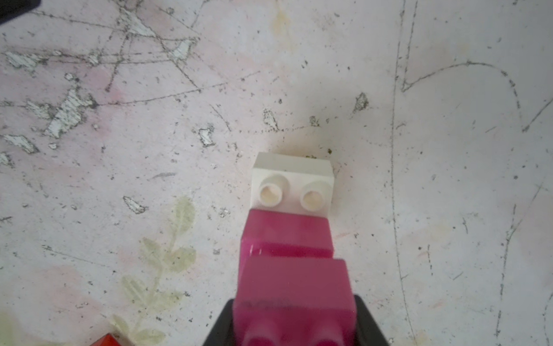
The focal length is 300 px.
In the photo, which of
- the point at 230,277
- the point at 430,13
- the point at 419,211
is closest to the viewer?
the point at 430,13

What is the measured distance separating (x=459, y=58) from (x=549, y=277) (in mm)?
147

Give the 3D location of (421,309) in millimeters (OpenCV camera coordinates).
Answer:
(97, 83, 202)

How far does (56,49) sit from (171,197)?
9.6 cm

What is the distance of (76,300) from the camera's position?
0.708ft

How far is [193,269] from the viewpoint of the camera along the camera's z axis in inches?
7.94

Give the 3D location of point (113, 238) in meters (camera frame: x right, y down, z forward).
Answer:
(-0.103, 0.038, 0.197)

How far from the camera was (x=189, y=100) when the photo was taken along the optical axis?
0.164 metres

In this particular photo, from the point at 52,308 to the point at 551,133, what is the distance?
331mm

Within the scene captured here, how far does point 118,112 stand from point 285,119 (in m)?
0.094

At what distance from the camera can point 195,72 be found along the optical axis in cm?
15.9

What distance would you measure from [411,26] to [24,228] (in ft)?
0.841

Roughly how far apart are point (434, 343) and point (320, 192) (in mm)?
169

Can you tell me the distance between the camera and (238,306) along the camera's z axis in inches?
3.16

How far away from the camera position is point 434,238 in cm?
18.4

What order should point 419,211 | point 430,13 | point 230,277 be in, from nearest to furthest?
point 430,13 → point 419,211 → point 230,277

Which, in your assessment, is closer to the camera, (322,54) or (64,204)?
(322,54)

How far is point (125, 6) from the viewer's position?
5.90 inches

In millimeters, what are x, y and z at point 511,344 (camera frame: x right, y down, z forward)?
(162, 109, 207)

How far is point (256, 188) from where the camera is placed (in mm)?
116

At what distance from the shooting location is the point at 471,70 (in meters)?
0.149

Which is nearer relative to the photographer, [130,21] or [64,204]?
[130,21]

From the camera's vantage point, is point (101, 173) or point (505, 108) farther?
point (101, 173)
